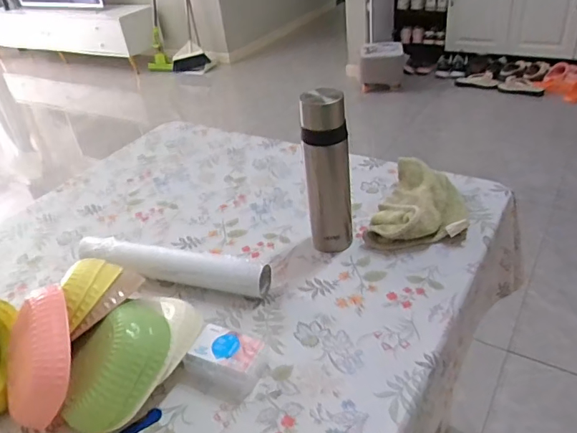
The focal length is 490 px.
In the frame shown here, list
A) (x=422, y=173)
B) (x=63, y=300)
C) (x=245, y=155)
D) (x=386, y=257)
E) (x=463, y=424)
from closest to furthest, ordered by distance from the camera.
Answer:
(x=63, y=300) → (x=386, y=257) → (x=422, y=173) → (x=245, y=155) → (x=463, y=424)

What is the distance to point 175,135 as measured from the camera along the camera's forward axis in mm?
1151

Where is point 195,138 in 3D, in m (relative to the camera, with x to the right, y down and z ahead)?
(-0.216, -0.181, 1.133)

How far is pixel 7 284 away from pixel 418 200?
2.197 ft

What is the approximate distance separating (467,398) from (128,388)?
106.9cm

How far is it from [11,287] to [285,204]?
46.1 centimetres

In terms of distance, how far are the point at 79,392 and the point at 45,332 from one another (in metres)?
0.075

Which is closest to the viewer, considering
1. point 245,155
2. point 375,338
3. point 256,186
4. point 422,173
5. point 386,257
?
point 375,338

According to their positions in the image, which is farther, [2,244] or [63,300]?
[2,244]

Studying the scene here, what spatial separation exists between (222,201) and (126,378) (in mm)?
440

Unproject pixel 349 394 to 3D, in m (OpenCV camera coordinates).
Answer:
(0.069, 0.199, 0.545)

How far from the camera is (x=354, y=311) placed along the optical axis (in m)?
0.643

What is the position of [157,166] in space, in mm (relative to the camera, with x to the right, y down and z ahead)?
(-279, -106, 1041)

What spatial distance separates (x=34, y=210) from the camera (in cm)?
93.9

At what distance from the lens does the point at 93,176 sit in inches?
40.47

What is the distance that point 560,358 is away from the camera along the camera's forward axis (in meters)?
1.348

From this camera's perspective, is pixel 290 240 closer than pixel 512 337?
Yes

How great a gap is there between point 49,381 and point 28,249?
42.3cm

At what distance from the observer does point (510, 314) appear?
146.4 cm

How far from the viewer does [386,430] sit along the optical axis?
0.500m

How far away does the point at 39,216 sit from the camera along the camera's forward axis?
0.921 m

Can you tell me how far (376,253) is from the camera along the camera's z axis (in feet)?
2.414

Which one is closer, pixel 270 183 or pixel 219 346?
pixel 219 346
